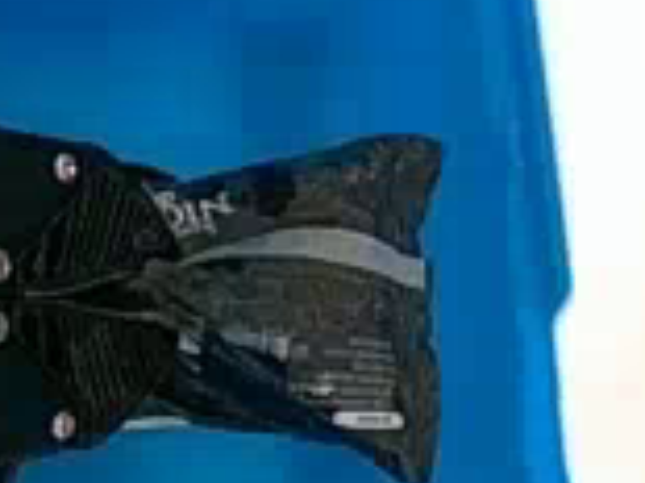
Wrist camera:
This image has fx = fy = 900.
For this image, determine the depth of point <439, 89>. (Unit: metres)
0.276 meters
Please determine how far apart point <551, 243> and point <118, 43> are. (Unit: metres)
0.140 meters
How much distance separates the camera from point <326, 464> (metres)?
0.302 meters
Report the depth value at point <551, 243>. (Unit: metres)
0.261 meters
